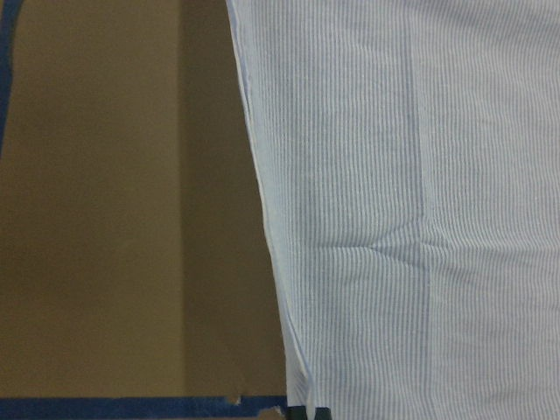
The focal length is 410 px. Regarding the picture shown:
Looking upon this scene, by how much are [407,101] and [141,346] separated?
19.9cm

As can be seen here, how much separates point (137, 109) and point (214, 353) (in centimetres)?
13.2

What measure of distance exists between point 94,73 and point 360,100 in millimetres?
146

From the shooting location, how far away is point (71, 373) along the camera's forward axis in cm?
19.2

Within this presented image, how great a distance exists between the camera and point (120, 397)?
19.4cm

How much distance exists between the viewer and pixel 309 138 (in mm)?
228

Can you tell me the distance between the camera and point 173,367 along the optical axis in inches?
7.88

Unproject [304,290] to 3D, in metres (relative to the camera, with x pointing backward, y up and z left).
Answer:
(-0.216, -0.041, -0.013)

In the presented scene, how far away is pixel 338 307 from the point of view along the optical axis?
0.218 metres

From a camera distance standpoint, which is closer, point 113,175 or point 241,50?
point 113,175

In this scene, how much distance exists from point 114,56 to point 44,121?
0.161 feet

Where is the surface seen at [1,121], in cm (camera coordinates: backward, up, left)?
(-20.0, 4.5, 13.8)

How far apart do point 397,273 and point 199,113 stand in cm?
13.9

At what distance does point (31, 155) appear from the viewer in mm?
201

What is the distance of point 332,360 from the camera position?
0.213 metres

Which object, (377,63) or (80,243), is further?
(377,63)

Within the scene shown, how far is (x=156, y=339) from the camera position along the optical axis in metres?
0.201

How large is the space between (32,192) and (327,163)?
15.2 centimetres

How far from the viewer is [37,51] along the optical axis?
0.682ft

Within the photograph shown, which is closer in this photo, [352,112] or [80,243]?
[80,243]

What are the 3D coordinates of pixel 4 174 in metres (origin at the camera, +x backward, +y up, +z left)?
(-0.198, 0.018, 0.134)
